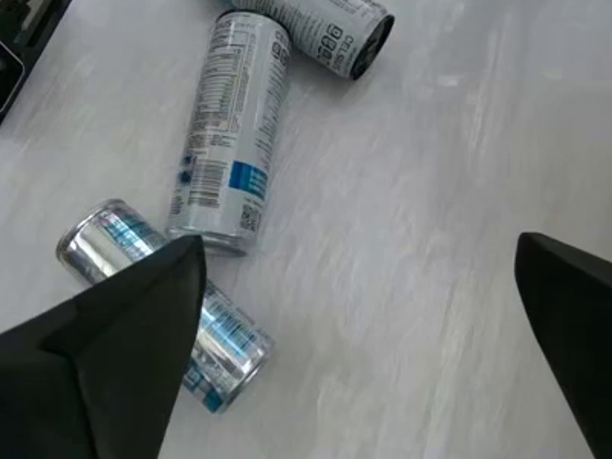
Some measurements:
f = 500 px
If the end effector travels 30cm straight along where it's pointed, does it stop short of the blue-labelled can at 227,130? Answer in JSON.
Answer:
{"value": false}
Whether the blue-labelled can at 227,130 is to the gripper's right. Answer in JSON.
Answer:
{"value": false}
